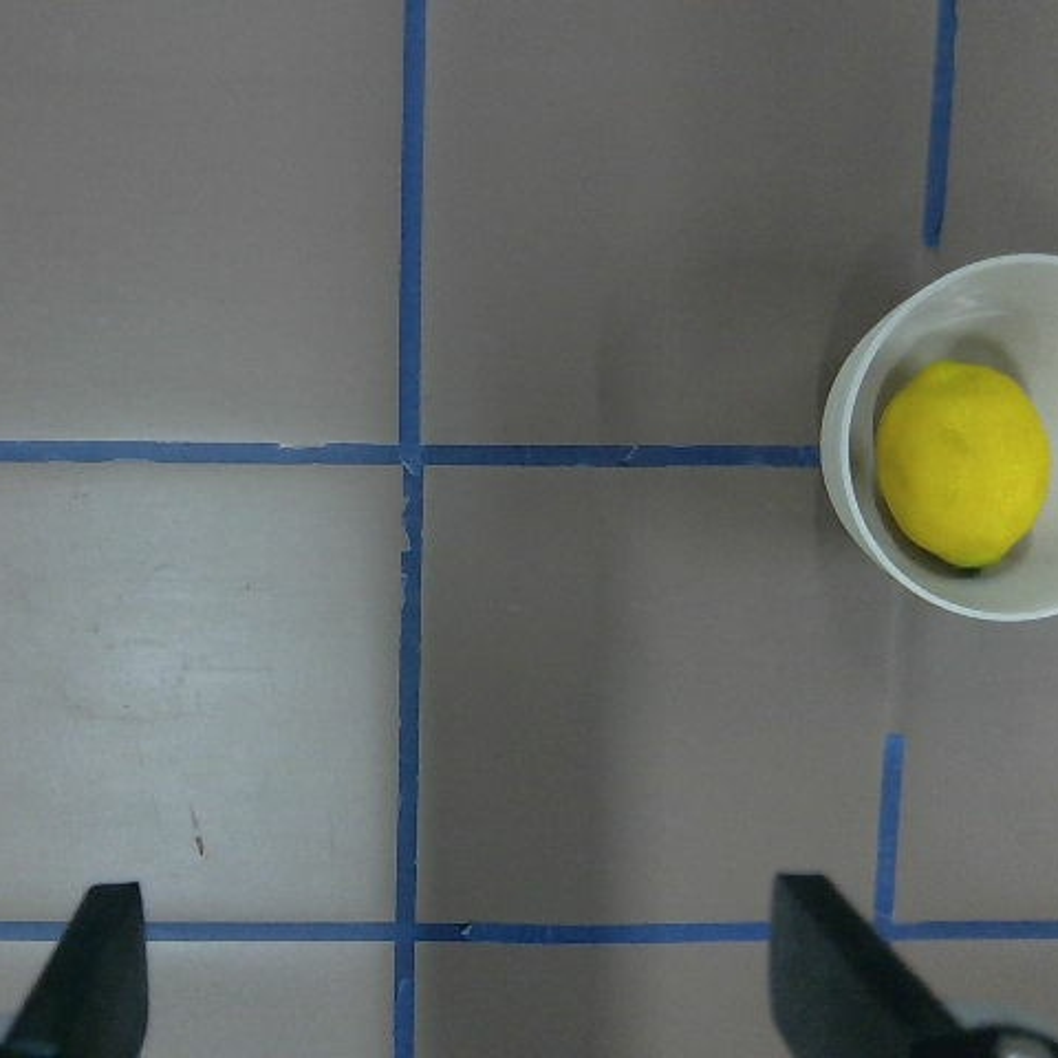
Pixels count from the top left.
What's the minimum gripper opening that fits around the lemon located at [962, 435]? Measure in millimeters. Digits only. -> 85
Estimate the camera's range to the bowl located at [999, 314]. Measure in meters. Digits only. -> 0.481
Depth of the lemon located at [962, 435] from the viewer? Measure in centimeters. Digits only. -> 46.3
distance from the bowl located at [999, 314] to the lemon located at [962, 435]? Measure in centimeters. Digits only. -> 6.7
